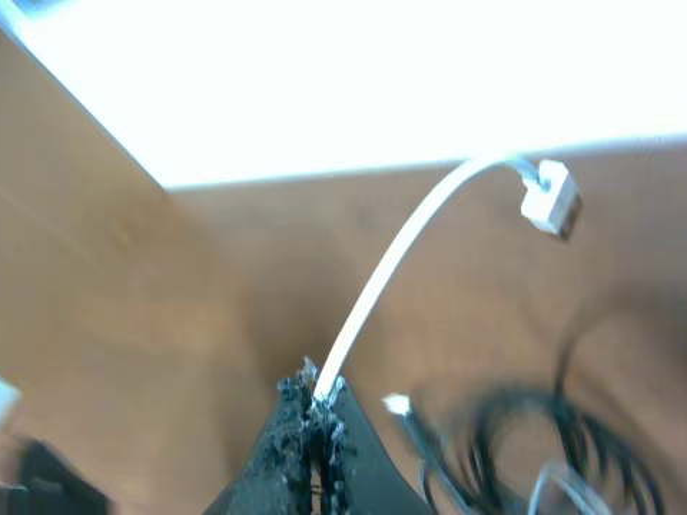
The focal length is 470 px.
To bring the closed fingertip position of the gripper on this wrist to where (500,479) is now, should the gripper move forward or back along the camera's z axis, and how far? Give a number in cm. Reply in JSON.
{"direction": "forward", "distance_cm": 29.8}

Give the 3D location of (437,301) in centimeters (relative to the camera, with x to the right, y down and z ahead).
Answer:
(10.0, 4.7, 51.1)

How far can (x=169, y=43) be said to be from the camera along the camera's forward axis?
638 mm

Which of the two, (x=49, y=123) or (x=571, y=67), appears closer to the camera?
(x=571, y=67)

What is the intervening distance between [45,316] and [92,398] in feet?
0.81

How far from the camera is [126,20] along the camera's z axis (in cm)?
62.6

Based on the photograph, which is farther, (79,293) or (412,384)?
(79,293)

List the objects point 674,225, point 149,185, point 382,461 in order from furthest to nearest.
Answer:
point 149,185, point 674,225, point 382,461

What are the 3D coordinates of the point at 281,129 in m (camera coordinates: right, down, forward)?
(-0.099, -0.201, 0.721)

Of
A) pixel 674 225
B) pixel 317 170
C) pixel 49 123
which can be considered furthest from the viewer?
pixel 49 123

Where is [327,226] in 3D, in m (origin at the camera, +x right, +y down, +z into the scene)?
(-0.024, -0.043, 0.645)

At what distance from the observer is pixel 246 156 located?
0.80 metres

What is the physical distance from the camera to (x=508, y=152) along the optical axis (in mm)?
592

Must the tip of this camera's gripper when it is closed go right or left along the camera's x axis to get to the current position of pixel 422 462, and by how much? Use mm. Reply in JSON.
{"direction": "right", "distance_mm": 78}

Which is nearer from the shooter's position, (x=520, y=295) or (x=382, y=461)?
(x=382, y=461)

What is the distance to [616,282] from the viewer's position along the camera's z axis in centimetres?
44.8

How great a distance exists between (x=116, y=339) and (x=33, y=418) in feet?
0.56

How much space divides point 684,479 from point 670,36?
383 millimetres

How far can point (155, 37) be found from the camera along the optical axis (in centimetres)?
63.9

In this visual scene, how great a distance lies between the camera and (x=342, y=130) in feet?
2.24

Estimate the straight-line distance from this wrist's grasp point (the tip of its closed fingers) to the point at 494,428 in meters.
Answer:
0.37

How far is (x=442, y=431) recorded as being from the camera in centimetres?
43.2

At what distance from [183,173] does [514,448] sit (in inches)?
29.45

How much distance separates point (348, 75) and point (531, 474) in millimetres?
483

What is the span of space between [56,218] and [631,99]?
0.88m

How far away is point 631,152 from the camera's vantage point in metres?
0.52

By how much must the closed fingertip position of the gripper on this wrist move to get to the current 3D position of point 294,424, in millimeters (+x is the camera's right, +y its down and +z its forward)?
(0, -8, -20)
